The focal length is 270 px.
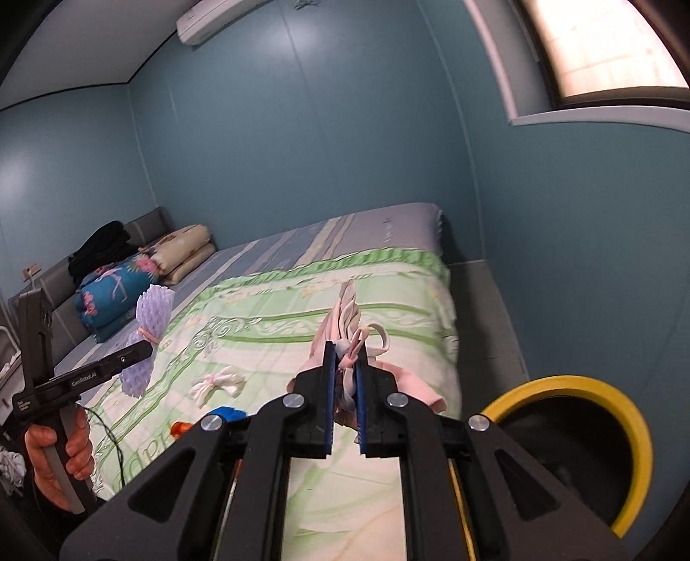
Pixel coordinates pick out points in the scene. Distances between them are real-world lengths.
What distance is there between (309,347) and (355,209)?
4.295ft

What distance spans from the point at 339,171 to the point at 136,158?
2.127m

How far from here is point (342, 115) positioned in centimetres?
139.6

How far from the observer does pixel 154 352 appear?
0.222m

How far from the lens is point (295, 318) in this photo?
643mm

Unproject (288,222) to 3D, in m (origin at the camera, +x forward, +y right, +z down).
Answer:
(1.856, -0.408, -0.423)

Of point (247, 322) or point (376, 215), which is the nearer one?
point (247, 322)

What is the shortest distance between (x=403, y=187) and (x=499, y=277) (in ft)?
2.546

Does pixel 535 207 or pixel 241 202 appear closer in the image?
pixel 535 207

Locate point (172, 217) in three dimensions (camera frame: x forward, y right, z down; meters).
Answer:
(2.126, -1.672, -0.613)

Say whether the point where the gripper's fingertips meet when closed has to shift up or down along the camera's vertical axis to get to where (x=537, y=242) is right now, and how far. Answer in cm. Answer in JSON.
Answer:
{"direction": "up", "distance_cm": 15.0}

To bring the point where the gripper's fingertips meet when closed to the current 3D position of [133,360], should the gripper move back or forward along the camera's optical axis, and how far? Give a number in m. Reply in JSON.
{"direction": "forward", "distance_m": 0.059}

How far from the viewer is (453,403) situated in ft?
1.228

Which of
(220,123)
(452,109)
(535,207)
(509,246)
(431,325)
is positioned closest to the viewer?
(431,325)

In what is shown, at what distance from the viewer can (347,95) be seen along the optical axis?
52.01 inches

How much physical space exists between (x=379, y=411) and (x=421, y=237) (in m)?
0.990

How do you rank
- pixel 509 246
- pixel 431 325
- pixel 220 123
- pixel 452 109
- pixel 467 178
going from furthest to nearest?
pixel 220 123 > pixel 467 178 > pixel 452 109 > pixel 509 246 > pixel 431 325

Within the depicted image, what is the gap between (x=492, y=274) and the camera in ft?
4.636

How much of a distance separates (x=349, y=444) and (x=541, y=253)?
2.332 ft

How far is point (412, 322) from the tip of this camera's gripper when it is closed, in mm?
397

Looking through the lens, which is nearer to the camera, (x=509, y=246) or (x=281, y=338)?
(x=281, y=338)

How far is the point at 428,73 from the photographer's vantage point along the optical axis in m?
1.130

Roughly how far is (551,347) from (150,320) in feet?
2.885

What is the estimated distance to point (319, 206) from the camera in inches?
68.49

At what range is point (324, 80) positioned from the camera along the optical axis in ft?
4.254

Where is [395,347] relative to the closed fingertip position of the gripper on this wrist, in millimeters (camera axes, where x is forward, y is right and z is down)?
(316, 85, 79)

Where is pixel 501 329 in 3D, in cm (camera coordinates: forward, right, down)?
(104.1, 70.9, 21.9)
